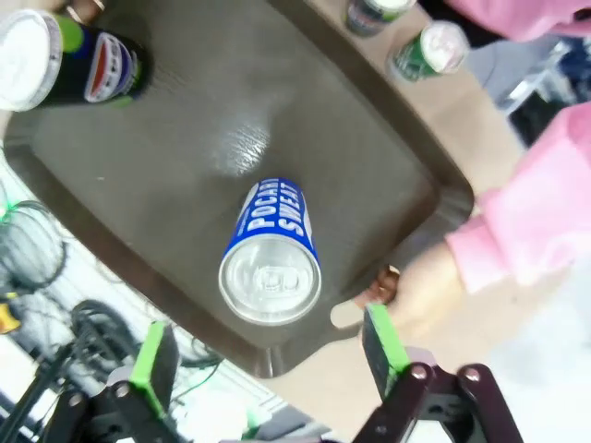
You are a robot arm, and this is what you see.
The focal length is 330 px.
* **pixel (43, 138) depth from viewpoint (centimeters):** 26
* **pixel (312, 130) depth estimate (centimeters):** 27
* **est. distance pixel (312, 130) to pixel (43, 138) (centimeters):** 27
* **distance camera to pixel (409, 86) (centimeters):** 40
